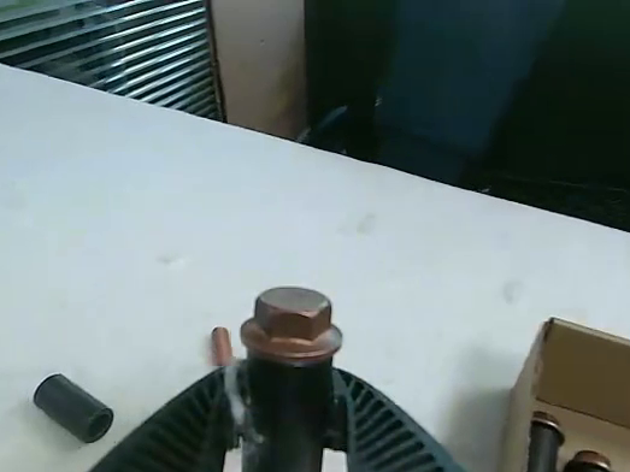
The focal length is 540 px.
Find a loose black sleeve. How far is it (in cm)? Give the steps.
Location: (74, 408)
Endpoints: (39, 383), (106, 433)
Span in the image = √((106 - 39)² + (433 - 383)²) = 84 px
True span ≈ 3.8 cm
Distance = focal length · true span / span in the image = 540 · 3.8 / 84 = 24.4 cm
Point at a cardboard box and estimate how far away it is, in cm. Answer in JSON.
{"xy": [606, 363], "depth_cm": 24.6}
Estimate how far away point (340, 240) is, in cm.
37.3
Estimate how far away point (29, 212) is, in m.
0.380
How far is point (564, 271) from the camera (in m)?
0.367
